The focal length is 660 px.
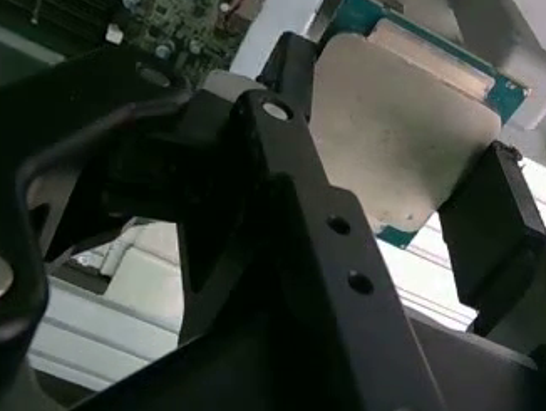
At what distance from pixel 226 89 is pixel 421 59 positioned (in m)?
0.04

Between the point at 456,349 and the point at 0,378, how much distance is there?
5.3 cm

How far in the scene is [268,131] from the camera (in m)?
0.10

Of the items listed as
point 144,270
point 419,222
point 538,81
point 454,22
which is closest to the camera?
point 419,222

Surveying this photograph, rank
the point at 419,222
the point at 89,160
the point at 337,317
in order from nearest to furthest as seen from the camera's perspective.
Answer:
the point at 337,317, the point at 89,160, the point at 419,222

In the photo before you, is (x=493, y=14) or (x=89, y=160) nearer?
(x=89, y=160)

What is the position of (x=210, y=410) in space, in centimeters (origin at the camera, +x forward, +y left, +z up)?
(6.7, 0.6, -2.0)

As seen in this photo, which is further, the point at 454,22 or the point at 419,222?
the point at 454,22

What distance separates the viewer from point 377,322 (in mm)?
73

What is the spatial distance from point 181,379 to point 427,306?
0.45m

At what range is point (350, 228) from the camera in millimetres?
86

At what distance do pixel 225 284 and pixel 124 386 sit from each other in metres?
0.03

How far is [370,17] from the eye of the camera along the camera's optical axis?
13.0 cm

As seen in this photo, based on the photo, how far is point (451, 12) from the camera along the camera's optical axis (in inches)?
14.33

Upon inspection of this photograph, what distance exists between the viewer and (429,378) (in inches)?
2.72

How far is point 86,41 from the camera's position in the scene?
38.5 cm

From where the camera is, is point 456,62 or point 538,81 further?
point 538,81

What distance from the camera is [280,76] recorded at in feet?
0.41

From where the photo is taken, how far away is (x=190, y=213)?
110 mm

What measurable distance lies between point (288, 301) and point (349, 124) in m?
0.07

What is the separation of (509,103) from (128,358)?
0.22 metres

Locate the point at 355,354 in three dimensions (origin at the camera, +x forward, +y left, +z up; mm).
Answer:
(67, -8, -15)

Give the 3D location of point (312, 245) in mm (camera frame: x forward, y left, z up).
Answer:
(79, -5, -5)
